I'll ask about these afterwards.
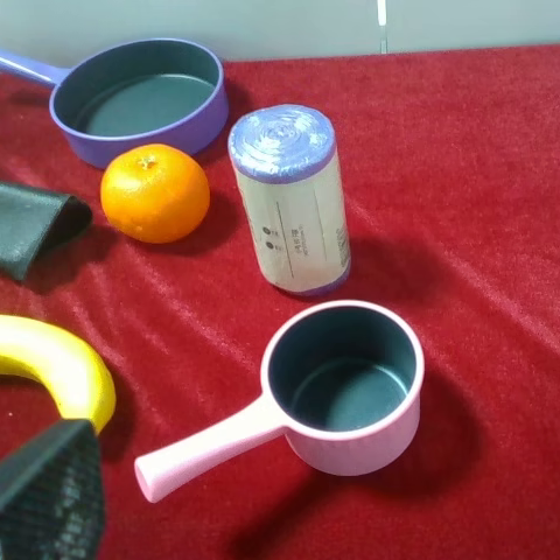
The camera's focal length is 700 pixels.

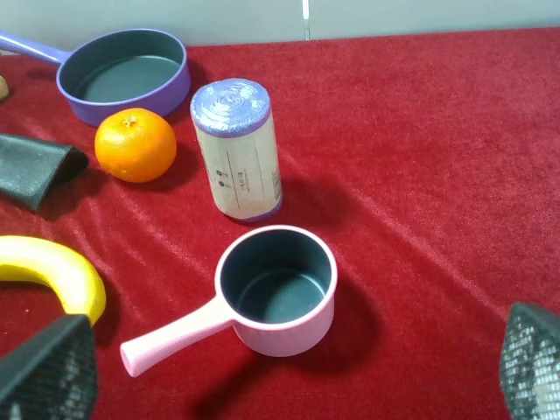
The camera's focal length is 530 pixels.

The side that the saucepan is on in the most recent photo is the left.
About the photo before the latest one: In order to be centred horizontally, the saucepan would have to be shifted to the right.
